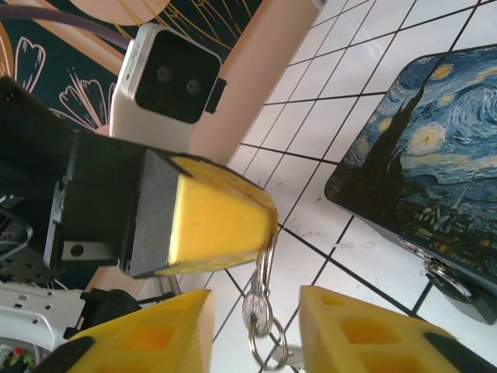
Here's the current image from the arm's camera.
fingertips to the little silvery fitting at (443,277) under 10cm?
No.
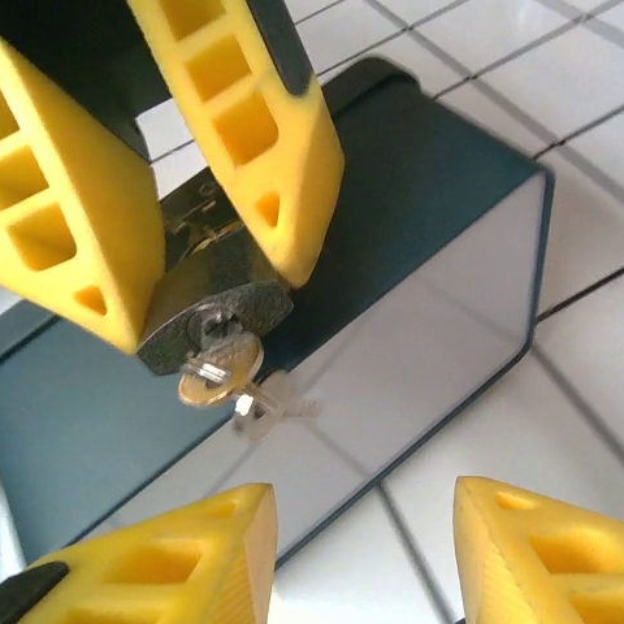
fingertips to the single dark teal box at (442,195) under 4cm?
No.
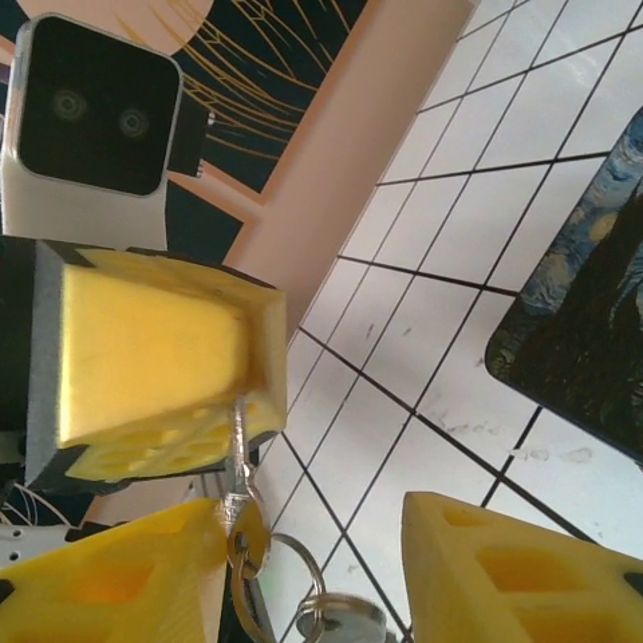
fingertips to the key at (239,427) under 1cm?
No.
